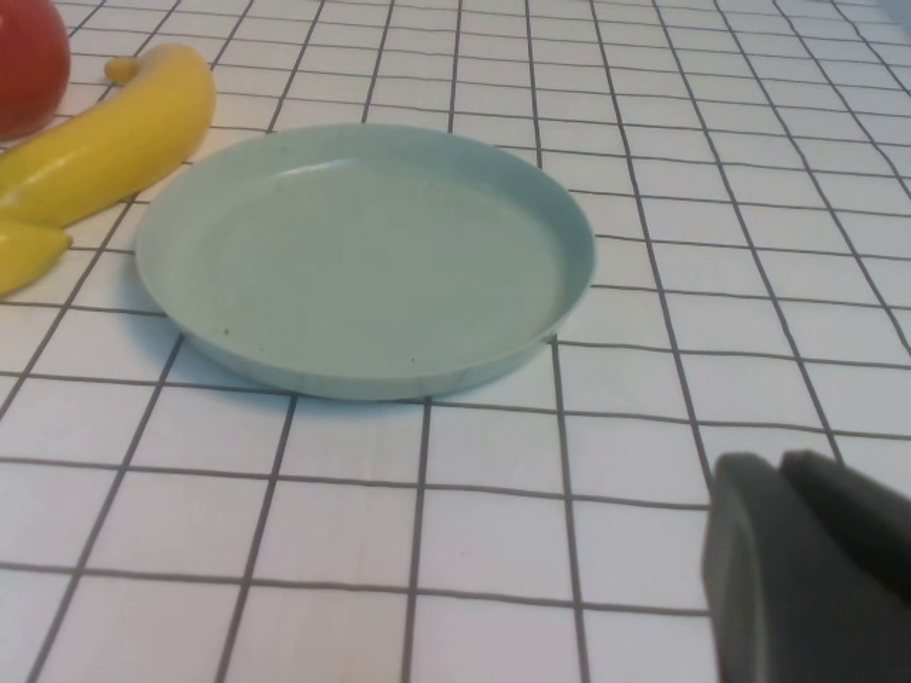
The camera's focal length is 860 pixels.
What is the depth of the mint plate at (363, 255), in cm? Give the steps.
Real span ≈ 18.7 cm
Edge pixels: (135, 254), (592, 270)
Apparent span = √((592 - 135)² + (270 - 254)²) = 457 px
Distance from the camera = focal length · real span / apparent span = 860 · 18.7 / 457 = 35.2 cm
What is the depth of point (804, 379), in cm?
34.3
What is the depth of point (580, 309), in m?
0.37
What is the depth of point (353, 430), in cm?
30.6
